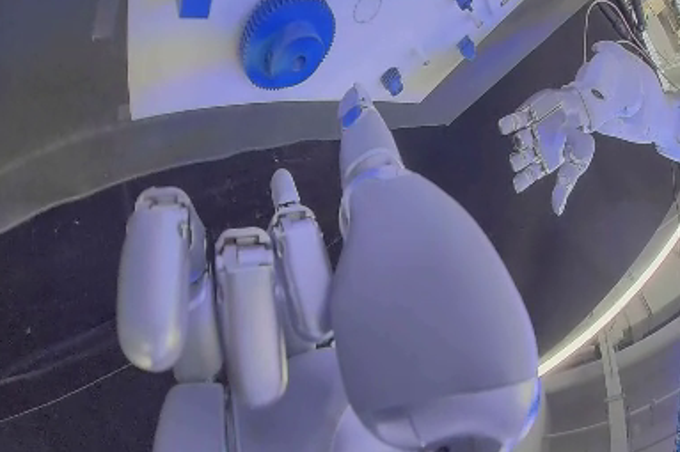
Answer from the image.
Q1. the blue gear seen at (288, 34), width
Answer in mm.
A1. 56 millimetres.

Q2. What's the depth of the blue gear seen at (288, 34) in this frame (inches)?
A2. 4.4 inches.

